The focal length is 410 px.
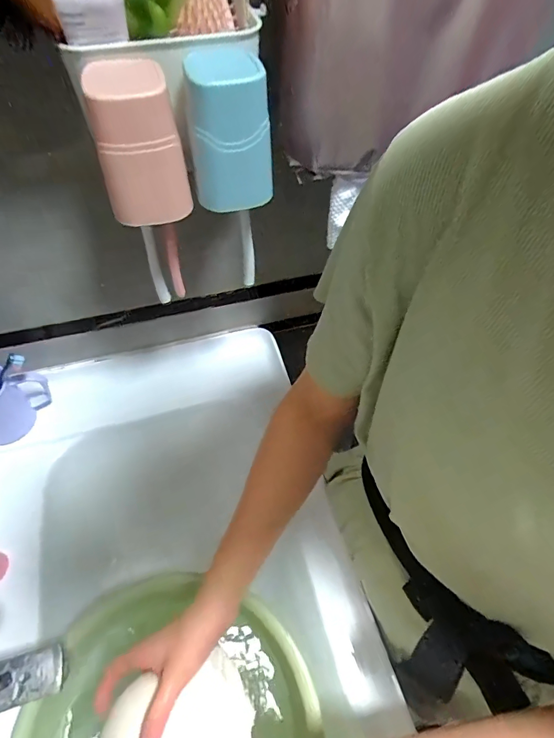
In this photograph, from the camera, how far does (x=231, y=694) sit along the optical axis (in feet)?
1.213

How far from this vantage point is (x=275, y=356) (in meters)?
0.676

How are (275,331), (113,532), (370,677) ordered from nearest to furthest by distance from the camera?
(370,677), (113,532), (275,331)

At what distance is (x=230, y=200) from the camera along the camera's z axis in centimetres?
34.0

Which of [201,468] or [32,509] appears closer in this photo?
[32,509]

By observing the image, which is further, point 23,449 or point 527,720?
point 23,449

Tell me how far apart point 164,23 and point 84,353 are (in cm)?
46.9

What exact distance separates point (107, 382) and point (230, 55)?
0.491 metres

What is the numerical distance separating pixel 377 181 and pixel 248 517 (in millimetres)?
308

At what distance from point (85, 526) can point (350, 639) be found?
40.5 cm

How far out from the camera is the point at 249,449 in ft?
2.341

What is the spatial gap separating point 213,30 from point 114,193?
0.470 ft

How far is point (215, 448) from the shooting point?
27.21 inches

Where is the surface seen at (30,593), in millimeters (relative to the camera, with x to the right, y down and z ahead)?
(-311, 282, 513)

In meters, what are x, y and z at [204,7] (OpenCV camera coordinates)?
(-0.055, -0.272, 0.307)

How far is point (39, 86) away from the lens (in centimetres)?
26.6

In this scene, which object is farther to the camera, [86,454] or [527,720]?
[86,454]

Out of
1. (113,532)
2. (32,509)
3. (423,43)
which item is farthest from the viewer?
(113,532)

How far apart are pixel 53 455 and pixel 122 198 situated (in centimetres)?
43.2

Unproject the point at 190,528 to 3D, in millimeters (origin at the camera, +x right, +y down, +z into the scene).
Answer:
(-145, 269, 685)

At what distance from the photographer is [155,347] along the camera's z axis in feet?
2.216

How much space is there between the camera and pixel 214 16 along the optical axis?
31.3 cm

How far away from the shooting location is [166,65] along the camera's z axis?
0.998 ft
